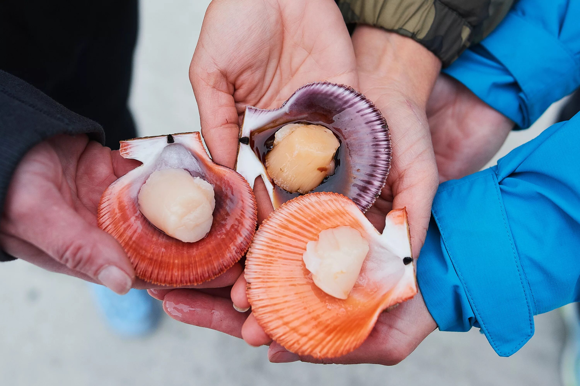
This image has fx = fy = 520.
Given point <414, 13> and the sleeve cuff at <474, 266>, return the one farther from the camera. point <414, 13>
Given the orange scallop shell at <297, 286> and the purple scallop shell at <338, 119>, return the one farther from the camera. purple scallop shell
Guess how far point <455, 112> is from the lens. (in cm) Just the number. 40.1
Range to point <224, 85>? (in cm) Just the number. 30.5
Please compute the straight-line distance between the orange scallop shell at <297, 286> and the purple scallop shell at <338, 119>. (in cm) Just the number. 10.5
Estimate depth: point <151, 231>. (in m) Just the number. 0.277
